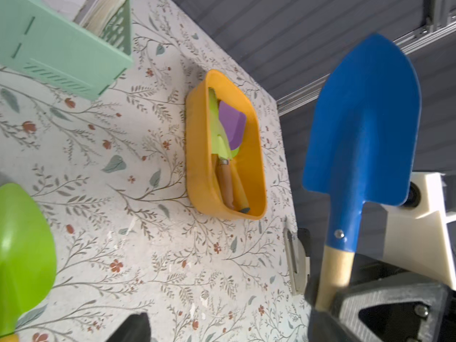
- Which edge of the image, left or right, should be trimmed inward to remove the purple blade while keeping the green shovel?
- Right
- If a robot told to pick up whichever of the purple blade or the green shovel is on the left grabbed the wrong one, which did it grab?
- The purple blade
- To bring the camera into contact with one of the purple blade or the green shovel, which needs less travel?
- The green shovel
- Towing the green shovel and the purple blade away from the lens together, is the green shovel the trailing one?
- Yes
